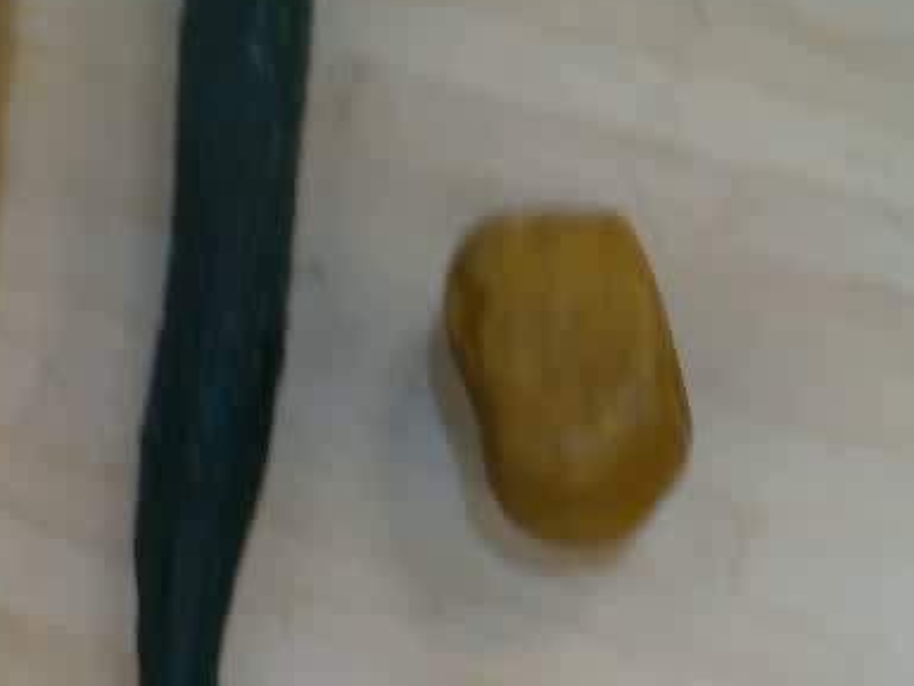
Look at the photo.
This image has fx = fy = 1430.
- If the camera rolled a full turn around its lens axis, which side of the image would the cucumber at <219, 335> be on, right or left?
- Left
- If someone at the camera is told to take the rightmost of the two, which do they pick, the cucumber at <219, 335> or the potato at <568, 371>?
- The potato
